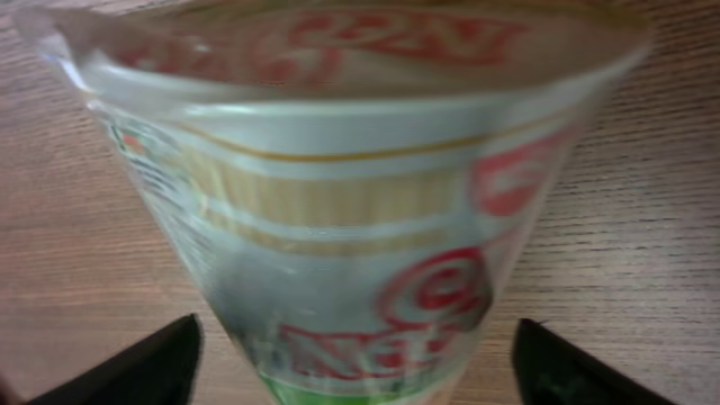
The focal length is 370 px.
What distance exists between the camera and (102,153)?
0.494 feet

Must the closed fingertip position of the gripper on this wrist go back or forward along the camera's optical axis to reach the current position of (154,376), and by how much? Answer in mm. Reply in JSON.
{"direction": "back", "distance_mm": 21}

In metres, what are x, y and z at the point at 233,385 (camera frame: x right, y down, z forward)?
(-0.072, 0.107, 0.211)

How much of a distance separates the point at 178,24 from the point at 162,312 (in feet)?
0.477

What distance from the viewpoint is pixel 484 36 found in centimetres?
10.1

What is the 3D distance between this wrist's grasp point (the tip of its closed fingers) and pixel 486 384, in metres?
0.113

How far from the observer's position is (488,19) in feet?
0.328

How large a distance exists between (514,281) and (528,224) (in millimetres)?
28

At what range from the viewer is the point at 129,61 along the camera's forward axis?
11.6cm

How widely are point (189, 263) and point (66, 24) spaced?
0.103 meters

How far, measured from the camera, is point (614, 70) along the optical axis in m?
0.102

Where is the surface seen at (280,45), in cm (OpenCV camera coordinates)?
(-2.3, -4.7, 10.9)

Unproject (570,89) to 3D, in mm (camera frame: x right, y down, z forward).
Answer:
(61, -32, 103)

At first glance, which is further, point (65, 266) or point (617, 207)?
point (65, 266)

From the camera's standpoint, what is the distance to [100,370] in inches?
2.52

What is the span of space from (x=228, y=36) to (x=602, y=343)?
0.603 feet

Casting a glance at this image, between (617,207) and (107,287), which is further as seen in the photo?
(107,287)

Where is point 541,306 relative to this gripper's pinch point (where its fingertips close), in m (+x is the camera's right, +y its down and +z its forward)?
(0.075, 0.008, 0.053)

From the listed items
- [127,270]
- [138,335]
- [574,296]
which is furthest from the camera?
[138,335]

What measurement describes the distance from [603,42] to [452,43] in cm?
4.0

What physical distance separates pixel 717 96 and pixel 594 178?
0.037 m

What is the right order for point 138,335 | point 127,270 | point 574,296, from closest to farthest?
point 574,296 < point 127,270 < point 138,335

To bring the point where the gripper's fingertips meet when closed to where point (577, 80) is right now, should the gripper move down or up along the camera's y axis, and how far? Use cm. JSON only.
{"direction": "up", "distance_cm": 6.9}

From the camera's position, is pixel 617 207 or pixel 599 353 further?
pixel 599 353

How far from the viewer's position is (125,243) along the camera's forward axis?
0.173 metres

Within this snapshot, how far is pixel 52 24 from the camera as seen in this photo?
0.123 metres

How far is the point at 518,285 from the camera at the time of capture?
14.5 centimetres
